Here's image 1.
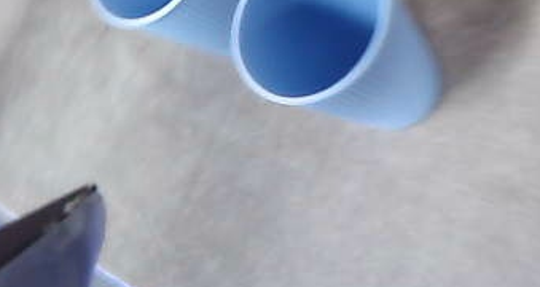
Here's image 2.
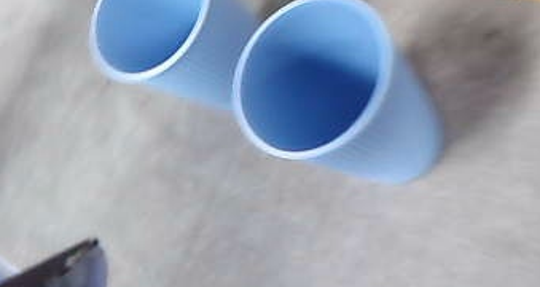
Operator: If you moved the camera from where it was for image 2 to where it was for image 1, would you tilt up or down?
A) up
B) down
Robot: B
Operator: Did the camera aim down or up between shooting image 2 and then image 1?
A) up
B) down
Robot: B
